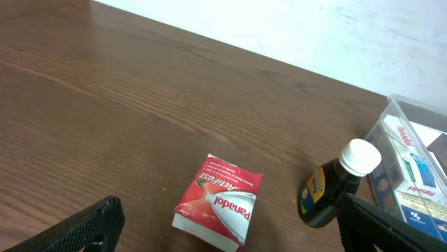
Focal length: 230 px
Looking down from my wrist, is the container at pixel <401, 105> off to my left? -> No.
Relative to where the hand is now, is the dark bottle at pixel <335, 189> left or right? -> Right.
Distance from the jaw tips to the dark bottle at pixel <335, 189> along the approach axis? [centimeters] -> Roughly 10.2 centimeters.
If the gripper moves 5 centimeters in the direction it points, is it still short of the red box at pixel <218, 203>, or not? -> Yes.
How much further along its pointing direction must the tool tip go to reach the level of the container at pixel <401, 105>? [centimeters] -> Roughly 25.8 centimeters.
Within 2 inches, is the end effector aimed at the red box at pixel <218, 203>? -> No.
